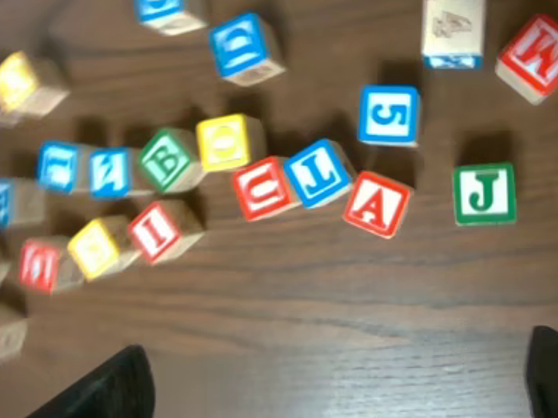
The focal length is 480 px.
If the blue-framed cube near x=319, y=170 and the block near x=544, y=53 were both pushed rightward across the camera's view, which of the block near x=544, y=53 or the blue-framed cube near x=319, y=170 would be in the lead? the block
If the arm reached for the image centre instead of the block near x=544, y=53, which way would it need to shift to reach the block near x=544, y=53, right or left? right
